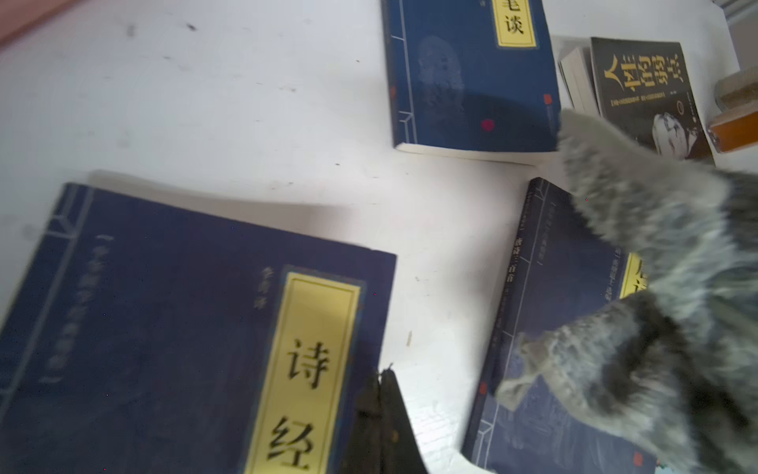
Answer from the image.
gripper tip distance to the book at (x=164, y=328) (meters): 0.08
